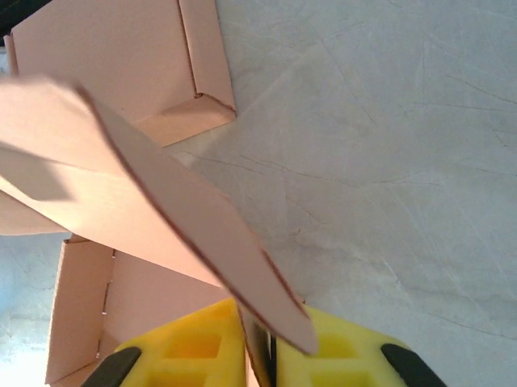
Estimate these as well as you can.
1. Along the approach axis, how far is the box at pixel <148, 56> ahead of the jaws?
Roughly 127 millimeters.
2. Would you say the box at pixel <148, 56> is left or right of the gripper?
Left.
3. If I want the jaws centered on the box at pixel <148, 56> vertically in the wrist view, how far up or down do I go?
64 millimeters up.
